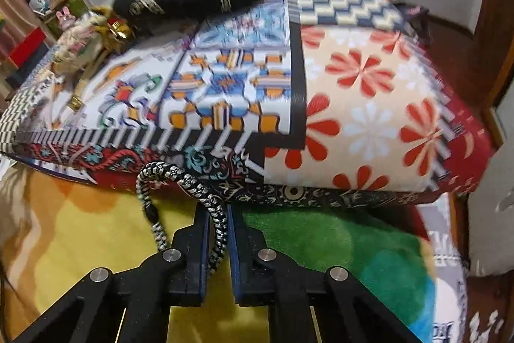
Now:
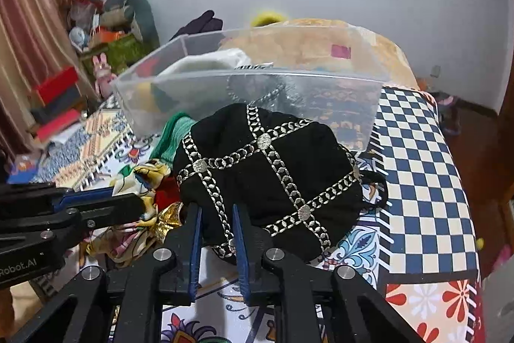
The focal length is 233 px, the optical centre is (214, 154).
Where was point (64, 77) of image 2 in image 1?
[31, 38]
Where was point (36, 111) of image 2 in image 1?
[10, 76]
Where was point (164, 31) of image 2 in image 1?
out of view
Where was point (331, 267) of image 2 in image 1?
[244, 24]
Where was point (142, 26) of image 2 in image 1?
out of view
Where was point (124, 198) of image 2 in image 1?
moved
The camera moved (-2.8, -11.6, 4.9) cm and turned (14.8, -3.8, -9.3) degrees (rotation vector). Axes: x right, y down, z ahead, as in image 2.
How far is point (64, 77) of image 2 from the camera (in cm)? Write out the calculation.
Match in image 1: (31, 38)
Lens distortion: too large to triangulate
Estimated depth ≈ 98.4 cm
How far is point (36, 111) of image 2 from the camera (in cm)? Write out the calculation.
Match in image 1: (10, 76)
Lens distortion: too large to triangulate
Estimated depth ≈ 90.2 cm
